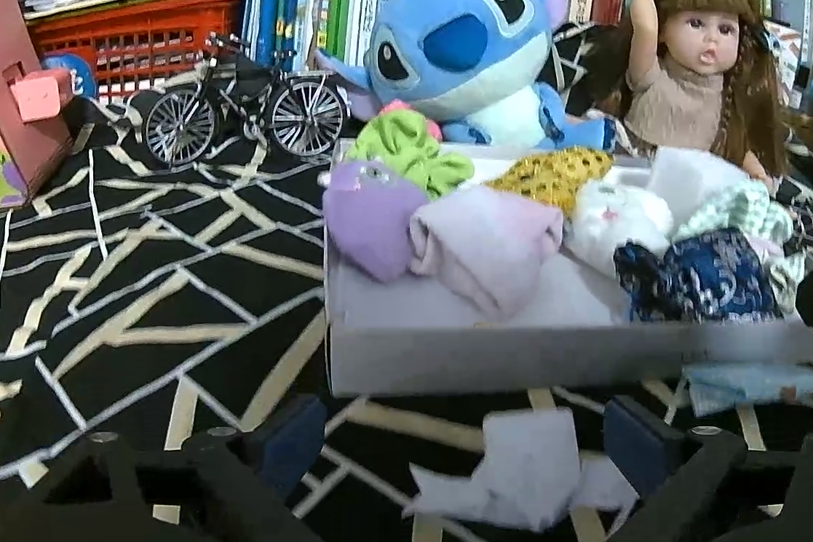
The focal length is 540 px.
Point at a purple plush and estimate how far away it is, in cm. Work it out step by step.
Location: (370, 221)
Endpoints: (323, 205), (408, 230)
Span in pixels = √((408 - 323)² + (230 - 205)²) = 89 px
Actual span ≈ 4.3 cm
Depth = focal length · actual span / span in pixels = 540 · 4.3 / 89 = 26.1 cm
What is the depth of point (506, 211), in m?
0.256
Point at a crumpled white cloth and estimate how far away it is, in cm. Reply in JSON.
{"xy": [522, 487], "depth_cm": 18.0}
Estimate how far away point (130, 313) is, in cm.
22.5
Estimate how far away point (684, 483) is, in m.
0.077
